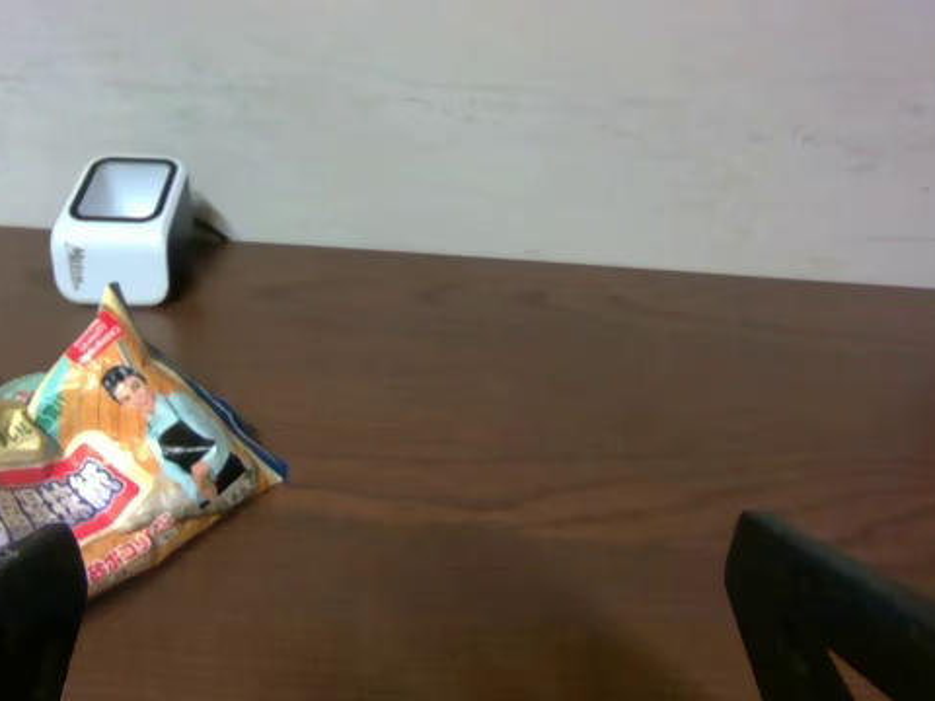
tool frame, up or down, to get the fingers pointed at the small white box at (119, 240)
Shift down.
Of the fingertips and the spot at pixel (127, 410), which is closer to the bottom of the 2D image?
The fingertips are closer to the bottom edge than the spot at pixel (127, 410).
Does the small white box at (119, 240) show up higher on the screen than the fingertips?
Yes.
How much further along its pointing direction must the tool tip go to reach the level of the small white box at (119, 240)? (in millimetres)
About 380 millimetres, forward only.
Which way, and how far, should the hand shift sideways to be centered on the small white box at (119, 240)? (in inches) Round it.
Around 8 inches to the left.
